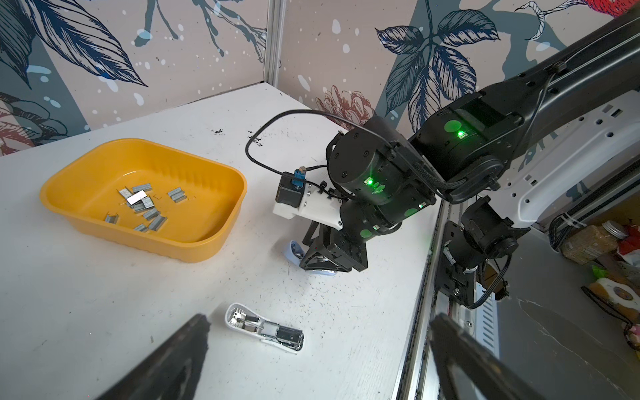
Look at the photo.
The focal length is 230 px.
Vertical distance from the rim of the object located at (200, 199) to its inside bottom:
0.064 meters
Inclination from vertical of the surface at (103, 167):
6 deg
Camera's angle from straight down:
46 deg
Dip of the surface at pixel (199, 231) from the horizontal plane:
1 deg
